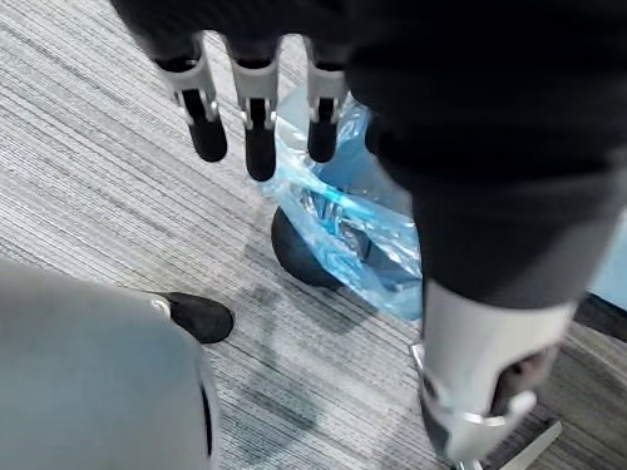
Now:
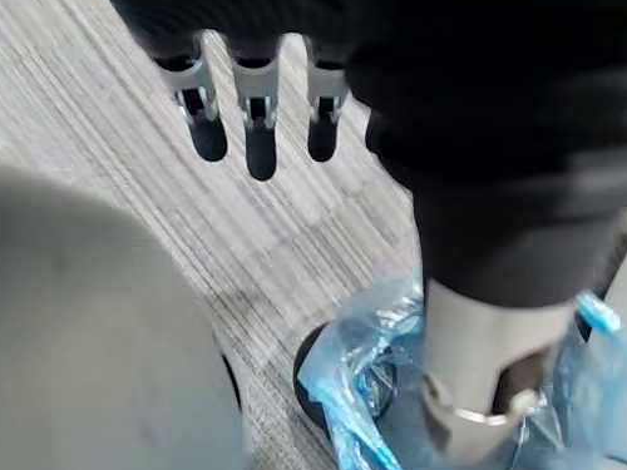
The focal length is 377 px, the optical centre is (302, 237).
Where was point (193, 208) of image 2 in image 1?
[97, 116]
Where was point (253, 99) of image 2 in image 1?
on the gripper
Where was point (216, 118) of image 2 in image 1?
on the gripper
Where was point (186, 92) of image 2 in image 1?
on the gripper
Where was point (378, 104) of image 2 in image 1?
on the gripper
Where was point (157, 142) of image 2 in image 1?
[29, 60]
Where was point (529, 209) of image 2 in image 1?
on the gripper
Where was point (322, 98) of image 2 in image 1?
on the gripper
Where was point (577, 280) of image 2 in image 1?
on the gripper
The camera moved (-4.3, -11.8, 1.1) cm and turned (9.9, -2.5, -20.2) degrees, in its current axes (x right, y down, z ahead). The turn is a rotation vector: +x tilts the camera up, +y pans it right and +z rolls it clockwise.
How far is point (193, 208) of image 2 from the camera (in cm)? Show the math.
Same point in image 1: (97, 116)
Lens distortion: small
Without the rotation = (97, 116) rotated by (-9.9, 2.5, 20.2) degrees = (167, 130)
Parallax in y = 130 - 208 = -78 px
Pixels from centre = 130 - 237 = -107 px
Depth = (focal length · move down - pixels from centre · move ahead) / parallax = (377 · (-11.8) - (-107) · 1.1) / (-78) = (-4448.6 - (-117.7)) / (-78) = -4330.9 / (-78) = 55.5 cm
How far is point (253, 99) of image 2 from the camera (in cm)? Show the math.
Same point in image 1: it moves with the camera, so can't triangulate
Depth by eye ≈ 13.9 cm
